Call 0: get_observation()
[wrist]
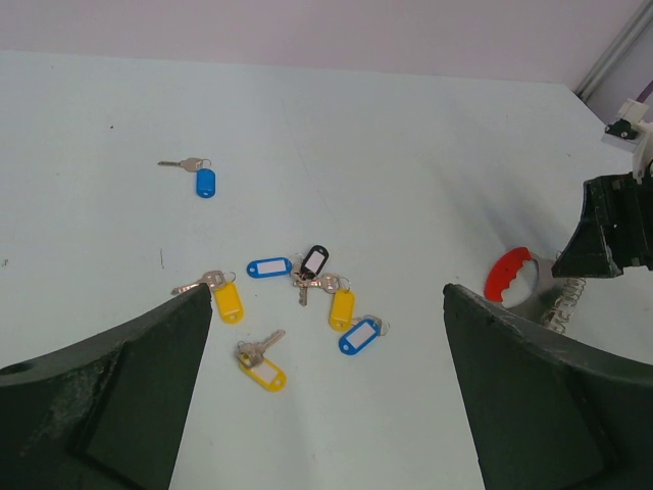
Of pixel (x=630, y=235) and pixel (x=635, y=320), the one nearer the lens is pixel (x=630, y=235).
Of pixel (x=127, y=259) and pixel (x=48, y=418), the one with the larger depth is pixel (x=127, y=259).
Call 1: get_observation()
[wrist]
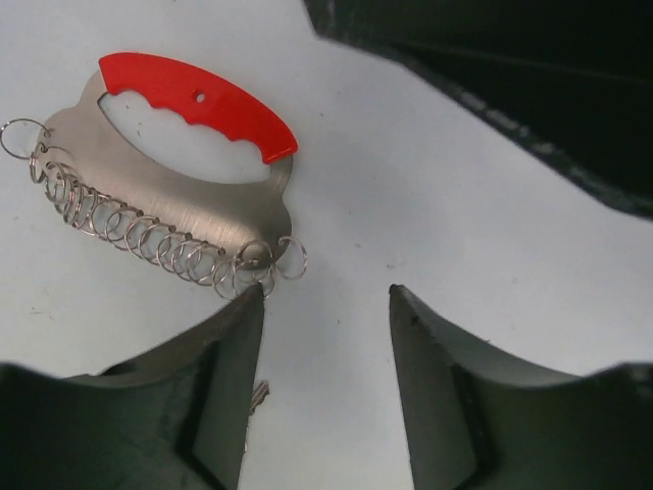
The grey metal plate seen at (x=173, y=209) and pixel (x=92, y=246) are 5.2 cm apart.
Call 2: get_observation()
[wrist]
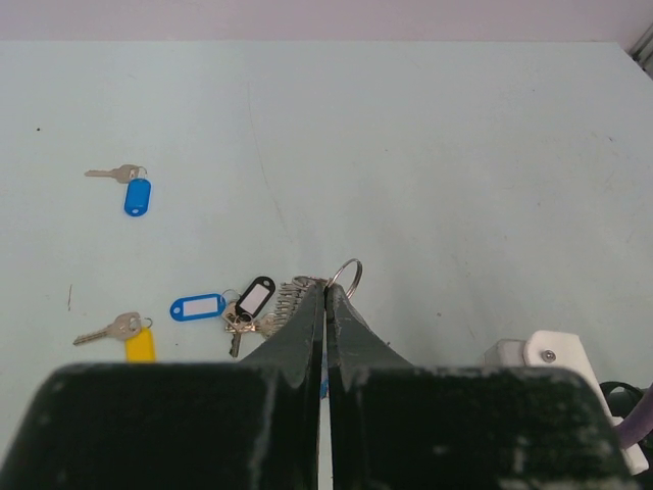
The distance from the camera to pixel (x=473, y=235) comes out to 44.2 cm.
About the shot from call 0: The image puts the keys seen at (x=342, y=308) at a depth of 41.6 cm.
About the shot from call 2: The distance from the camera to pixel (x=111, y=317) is 34.2 cm.
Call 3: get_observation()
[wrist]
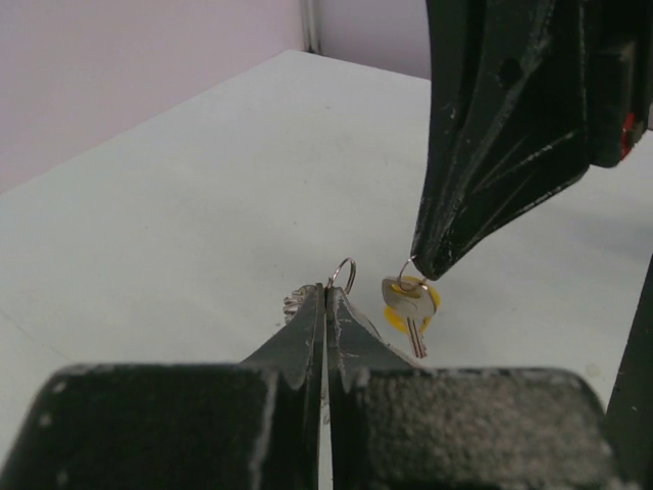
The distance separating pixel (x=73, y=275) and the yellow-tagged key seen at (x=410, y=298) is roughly 38.3 cm.
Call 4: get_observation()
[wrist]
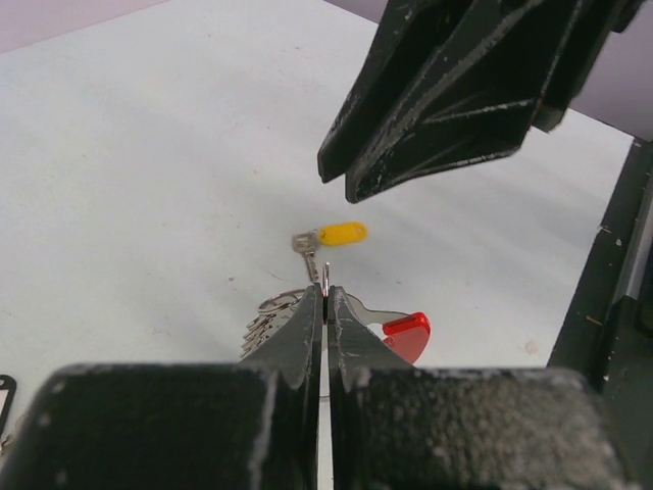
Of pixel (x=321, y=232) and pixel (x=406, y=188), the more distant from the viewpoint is pixel (x=406, y=188).
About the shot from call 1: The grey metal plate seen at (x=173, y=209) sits 21.5 cm from the camera.
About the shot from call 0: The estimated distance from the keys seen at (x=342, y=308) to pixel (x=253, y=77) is 42.7 cm.
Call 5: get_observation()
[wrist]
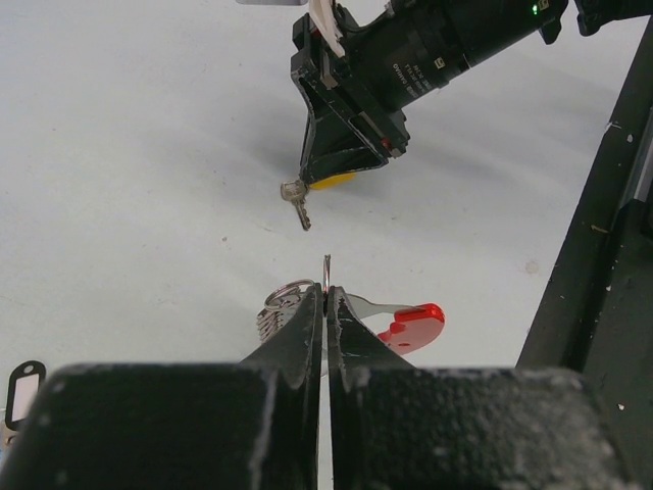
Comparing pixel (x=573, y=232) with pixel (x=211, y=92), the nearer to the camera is pixel (x=573, y=232).
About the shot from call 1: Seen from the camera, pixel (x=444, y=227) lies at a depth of 20.4 cm.
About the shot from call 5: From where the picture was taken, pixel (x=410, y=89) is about 25.7 cm away.
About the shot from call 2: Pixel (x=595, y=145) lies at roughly 55.5 cm from the camera.
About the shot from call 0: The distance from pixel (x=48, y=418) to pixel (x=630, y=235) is 47.0 cm.
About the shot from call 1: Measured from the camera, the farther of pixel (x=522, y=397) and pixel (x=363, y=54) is pixel (x=363, y=54).
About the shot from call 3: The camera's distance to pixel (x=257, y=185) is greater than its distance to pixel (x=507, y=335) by 17.0 cm.
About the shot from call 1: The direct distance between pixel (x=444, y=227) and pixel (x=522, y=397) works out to 16.0 cm.
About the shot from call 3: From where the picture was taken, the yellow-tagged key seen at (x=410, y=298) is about 18.6 cm away.
